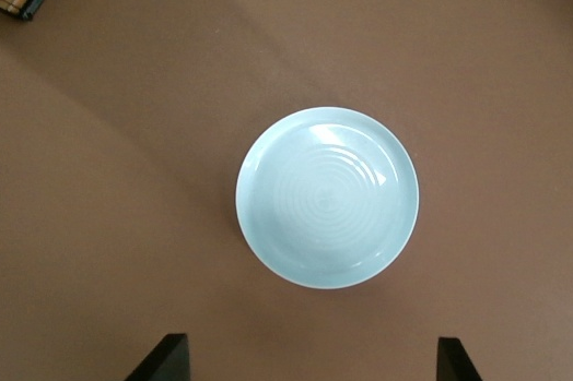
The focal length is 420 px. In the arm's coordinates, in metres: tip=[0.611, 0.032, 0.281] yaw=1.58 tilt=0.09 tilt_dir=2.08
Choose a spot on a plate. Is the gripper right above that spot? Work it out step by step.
Plate: at (328, 194)
Going straight down, the gripper lands at: (310, 231)
Offset right in the picture ≈ 0.020 m
Offset up in the picture ≈ 0.039 m
Picture right, in the arm's axes = (cos(yaw), sin(yaw)) = (cos(1.58), sin(1.58)) = (-0.009, 1.000)
Picture up, in the arm's axes = (-sin(yaw), cos(yaw)) = (-1.000, -0.009)
Move = offset right · picture right + offset up · picture up = 0.020 · (-0.009, 1.000) + 0.039 · (-1.000, -0.009) = (-0.039, 0.020) m
New position = tip + move = (0.611, 0.032) + (-0.039, 0.020) = (0.572, 0.052) m
Distance to move = √((-0.039)² + 0.020²) = 0.044 m
Lined up (within 0.02 m)? 0.044 ≥ 0.02, so no
